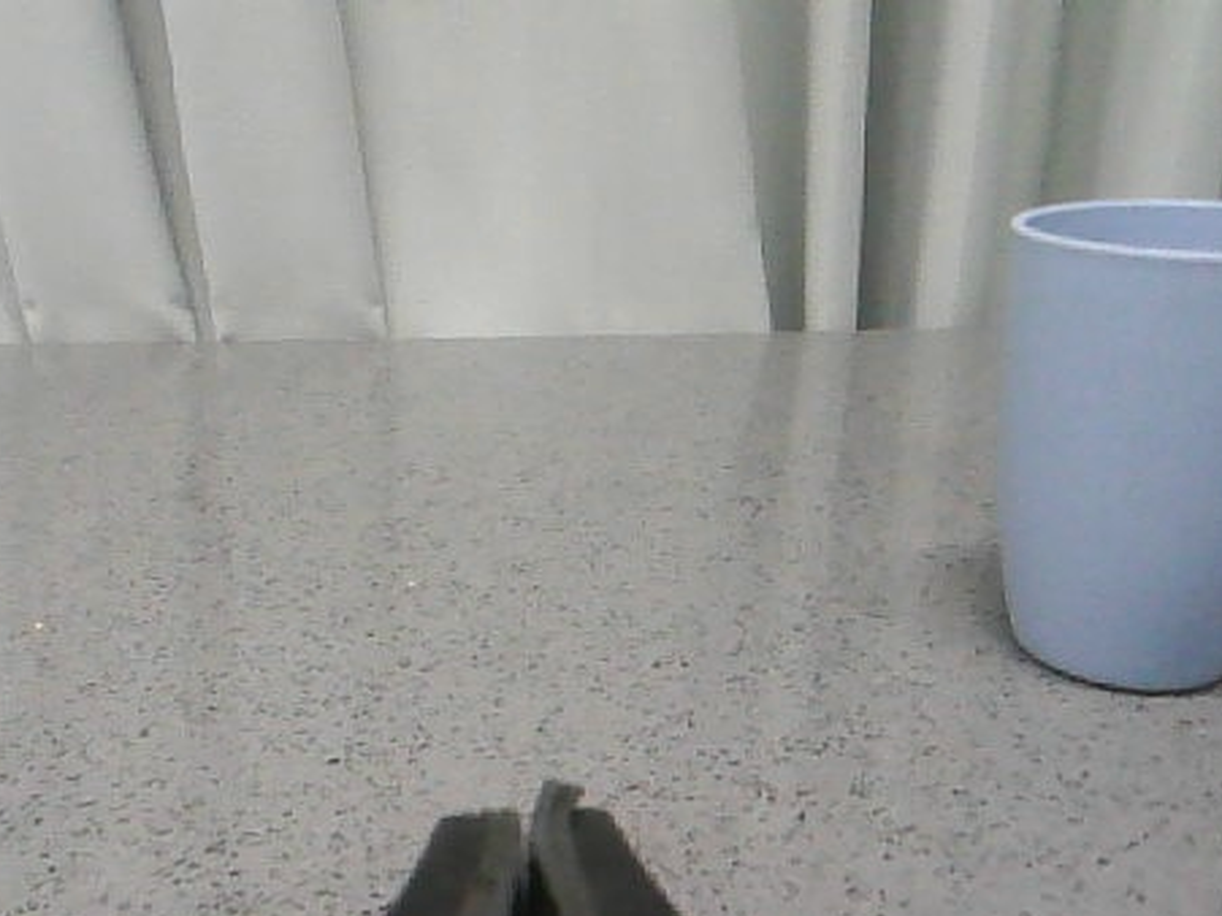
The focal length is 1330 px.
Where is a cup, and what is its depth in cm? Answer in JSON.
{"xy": [1185, 331], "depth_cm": 27.6}
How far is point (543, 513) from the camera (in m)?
0.446
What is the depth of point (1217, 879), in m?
0.255
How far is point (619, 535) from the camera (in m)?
0.424
